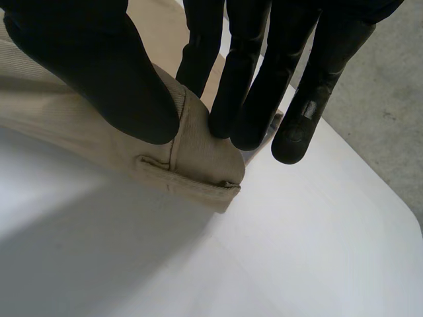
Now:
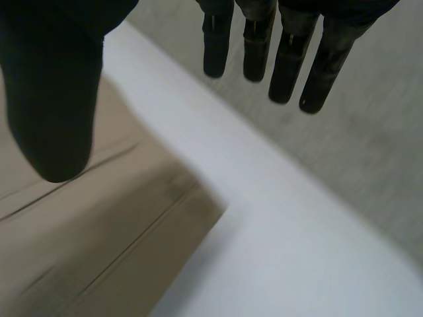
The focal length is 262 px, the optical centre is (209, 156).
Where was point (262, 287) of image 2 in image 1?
[287, 204]
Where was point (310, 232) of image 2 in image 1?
[326, 170]
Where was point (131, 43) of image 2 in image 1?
out of view
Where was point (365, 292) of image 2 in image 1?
[366, 221]
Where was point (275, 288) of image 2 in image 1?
[297, 206]
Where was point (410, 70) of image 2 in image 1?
out of view
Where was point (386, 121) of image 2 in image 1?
[415, 74]
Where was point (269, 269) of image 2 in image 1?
[292, 192]
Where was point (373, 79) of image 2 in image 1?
[411, 27]
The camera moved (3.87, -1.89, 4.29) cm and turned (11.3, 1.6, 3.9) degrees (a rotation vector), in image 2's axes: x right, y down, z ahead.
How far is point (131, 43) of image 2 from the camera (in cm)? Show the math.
In image 1: out of view, so can't triangulate
Depth by eye ≈ 67.0 cm
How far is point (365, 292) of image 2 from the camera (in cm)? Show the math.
In image 1: (366, 221)
Lens distortion: small
Without the rotation = (366, 221) rotated by (-11.3, -1.6, -3.9) degrees = (372, 266)
Shift in y = 266 - 292 = -26 px
Pixels from centre = 266 - 156 = 110 px
Depth = (focal length * move down - pixels from centre * move ahead) / shift = (262 * (-1.89) - 110 * 4.29) / (-26) = (-495.18 - 471.9) / (-26) = -967.08 / (-26) = 37.2 cm
